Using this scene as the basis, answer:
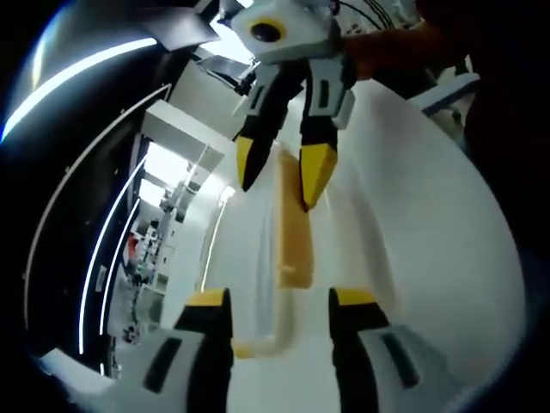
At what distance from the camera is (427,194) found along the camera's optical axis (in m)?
0.112

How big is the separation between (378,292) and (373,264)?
2.5 cm

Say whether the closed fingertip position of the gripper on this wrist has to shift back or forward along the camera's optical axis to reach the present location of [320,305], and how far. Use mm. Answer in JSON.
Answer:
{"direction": "forward", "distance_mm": 24}

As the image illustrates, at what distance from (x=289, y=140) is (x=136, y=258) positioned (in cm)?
667.0

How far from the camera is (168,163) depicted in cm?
474.1

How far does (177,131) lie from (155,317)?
3.955 meters

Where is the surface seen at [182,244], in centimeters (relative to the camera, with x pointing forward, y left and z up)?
(84.1, 50.3, -20.7)

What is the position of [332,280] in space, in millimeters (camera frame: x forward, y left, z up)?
(153, -50, -70)

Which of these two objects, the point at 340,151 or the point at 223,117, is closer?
the point at 340,151

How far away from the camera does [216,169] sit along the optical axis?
92.2 cm

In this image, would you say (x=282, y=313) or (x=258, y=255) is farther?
(x=258, y=255)

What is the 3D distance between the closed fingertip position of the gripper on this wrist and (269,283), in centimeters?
10.5

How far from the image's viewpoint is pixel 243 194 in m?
0.421

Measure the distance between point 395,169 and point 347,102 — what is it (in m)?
0.084

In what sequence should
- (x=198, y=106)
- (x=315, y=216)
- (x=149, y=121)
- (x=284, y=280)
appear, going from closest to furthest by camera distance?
1. (x=284, y=280)
2. (x=315, y=216)
3. (x=149, y=121)
4. (x=198, y=106)

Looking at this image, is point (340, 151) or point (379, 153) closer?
point (379, 153)

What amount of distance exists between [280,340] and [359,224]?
0.148 meters

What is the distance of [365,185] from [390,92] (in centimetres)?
15.8

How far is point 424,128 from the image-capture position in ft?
0.419

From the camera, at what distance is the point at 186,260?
0.630 meters

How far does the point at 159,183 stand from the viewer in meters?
5.126

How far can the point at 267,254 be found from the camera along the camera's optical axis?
24.8cm

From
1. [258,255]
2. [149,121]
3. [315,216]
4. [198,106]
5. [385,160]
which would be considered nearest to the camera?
[385,160]

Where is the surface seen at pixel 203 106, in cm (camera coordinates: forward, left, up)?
(415.4, 207.6, 273.8)

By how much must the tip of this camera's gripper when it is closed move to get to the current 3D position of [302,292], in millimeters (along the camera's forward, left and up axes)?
(47, -28, -39)

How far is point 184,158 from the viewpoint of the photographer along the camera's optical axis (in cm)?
427.1

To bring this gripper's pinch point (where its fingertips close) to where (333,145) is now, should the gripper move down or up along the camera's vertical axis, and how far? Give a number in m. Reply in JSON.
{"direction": "up", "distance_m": 0.093}
